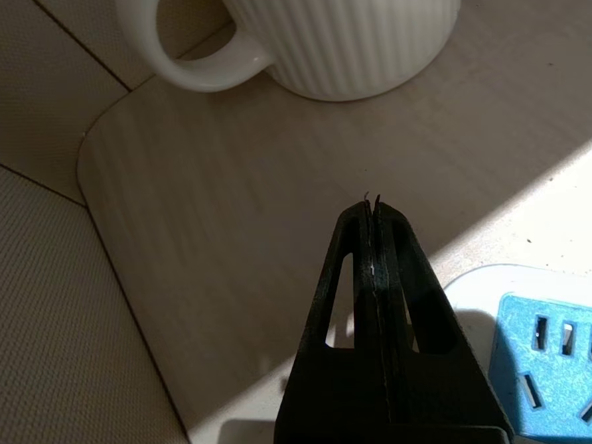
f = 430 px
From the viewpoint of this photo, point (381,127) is twenty centimetres away.
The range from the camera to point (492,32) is twenty centimetres.
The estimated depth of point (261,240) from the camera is nineteen centimetres.
